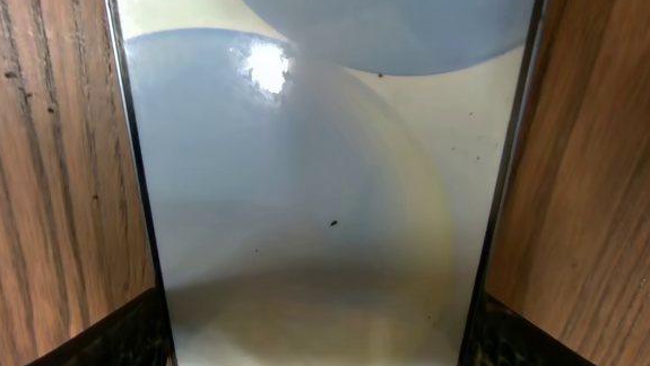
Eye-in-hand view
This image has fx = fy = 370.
the point at (591, 54) distance to camera (cm): 7.3
range to the point at (542, 273) (cm): 9.3
d(the point at (551, 175), the point at (579, 207)) (cm): 1.2
